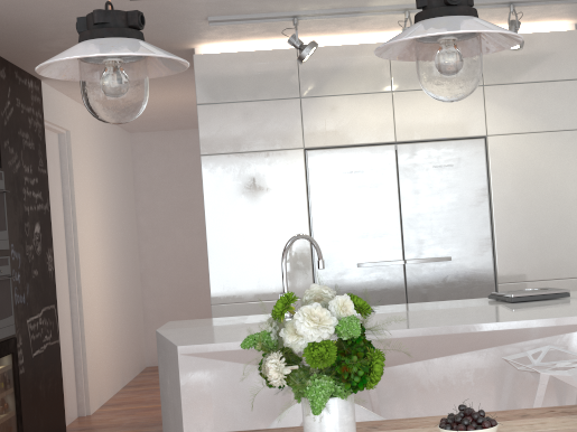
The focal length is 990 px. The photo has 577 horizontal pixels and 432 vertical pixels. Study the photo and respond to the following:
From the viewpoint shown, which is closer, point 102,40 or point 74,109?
point 102,40

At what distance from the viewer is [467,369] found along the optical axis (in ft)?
13.8

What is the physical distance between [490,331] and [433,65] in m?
2.00

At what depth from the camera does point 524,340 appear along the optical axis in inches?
165

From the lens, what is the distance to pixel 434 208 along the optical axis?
6082 mm

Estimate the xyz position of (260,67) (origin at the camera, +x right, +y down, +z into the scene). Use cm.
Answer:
(-17, -91, 610)

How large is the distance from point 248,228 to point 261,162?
0.41 m

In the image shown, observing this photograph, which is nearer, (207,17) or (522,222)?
(207,17)

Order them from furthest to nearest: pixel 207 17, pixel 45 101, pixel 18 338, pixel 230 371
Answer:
pixel 45 101
pixel 18 338
pixel 207 17
pixel 230 371

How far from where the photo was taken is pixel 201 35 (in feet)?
19.3

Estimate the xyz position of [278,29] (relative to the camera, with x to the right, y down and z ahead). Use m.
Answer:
(-0.06, -1.09, 5.85)

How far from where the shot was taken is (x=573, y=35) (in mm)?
6079

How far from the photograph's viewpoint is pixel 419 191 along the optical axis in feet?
20.0

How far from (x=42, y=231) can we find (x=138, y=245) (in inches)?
155

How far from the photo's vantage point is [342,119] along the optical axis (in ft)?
20.0

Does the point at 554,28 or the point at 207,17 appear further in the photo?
the point at 554,28

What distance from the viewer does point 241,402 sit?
420cm

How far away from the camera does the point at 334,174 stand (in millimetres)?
6093

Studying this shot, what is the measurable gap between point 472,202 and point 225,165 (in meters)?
1.53

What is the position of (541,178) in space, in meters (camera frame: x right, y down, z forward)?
(1.56, -0.23, 6.07)

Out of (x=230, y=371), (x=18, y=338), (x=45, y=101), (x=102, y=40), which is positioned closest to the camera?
(x=102, y=40)

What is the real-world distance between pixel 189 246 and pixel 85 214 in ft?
8.43

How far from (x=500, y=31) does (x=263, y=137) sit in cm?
383
